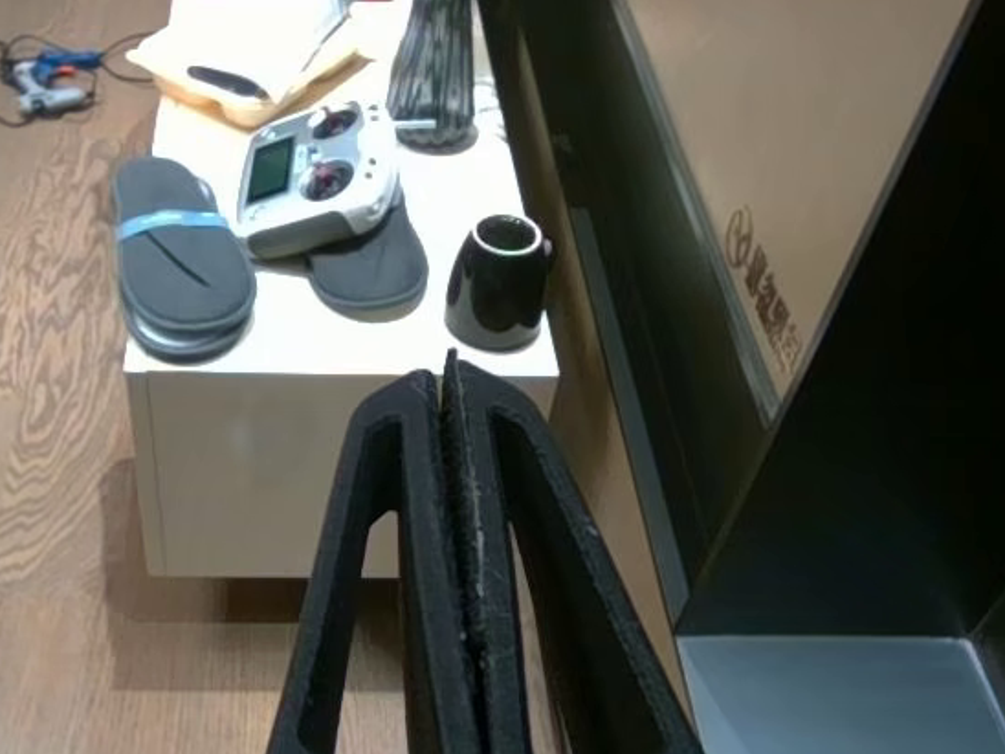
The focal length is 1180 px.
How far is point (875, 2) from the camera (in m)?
0.63
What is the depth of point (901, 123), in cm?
60.7
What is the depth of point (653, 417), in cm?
102.4
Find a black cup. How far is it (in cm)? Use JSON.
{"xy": [501, 255], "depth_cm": 100.2}
